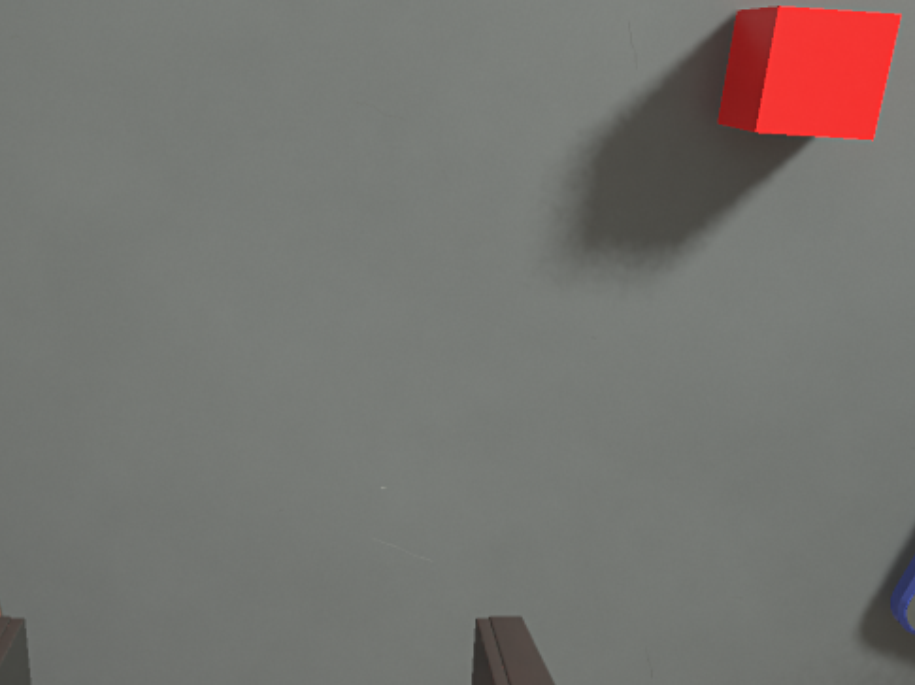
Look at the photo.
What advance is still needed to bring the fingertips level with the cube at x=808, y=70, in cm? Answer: Estimated 12.0 centimeters.
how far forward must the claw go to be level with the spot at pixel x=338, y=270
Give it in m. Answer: Still 0.156 meters.
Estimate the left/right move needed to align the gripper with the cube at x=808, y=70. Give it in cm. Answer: It comes to 13.3 centimeters right.
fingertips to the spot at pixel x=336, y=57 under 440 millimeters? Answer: yep
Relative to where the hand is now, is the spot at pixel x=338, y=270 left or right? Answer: The spot at pixel x=338, y=270? right.
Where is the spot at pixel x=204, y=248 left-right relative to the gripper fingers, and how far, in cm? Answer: 2.3 centimeters left to line up with the spot at pixel x=204, y=248.
